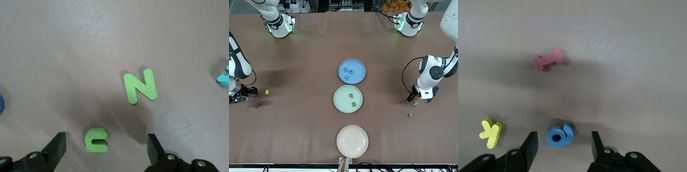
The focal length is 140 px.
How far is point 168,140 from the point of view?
6.03 inches

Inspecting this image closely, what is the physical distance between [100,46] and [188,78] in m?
0.099

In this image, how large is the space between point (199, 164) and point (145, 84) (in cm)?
7.7

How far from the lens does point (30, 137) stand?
0.152 metres

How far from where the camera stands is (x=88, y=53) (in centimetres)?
14.4

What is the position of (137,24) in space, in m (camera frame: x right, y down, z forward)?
(0.023, -0.065, 0.141)

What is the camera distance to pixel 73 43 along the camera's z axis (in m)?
0.143

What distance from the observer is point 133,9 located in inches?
5.50

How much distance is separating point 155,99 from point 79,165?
4.44 inches

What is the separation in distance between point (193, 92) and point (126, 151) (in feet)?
0.321

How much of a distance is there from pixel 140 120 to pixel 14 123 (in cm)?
13.8

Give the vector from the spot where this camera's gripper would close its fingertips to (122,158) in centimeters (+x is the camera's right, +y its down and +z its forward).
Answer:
(1.8, 1.8, -0.9)

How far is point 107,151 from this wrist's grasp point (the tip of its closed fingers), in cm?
1.4

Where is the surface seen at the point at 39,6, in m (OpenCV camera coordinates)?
(-0.077, -0.082, 0.139)

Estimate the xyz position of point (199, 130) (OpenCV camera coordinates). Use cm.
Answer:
(9.2, 4.8, 15.2)

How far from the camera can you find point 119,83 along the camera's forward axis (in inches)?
5.79

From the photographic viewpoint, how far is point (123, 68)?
14.6 cm

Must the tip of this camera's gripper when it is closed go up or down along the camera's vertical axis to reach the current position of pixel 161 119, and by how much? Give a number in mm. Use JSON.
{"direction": "up", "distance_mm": 27}

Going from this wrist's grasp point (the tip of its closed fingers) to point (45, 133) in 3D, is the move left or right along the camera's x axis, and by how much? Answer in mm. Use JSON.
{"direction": "left", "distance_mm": 67}

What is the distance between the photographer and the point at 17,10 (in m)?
0.139

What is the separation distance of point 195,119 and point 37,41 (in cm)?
18.8

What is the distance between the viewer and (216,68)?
0.146m
